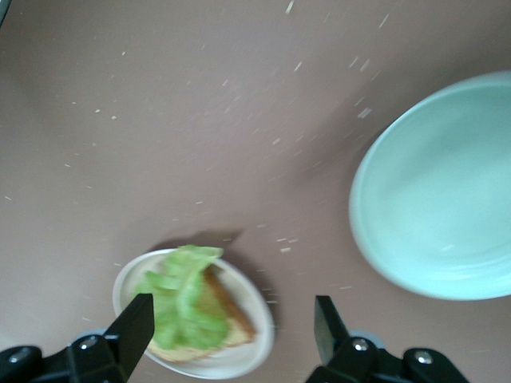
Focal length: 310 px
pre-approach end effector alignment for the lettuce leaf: Left by 2.7 inches / down by 4.6 inches.
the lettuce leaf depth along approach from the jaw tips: 8.0 inches.
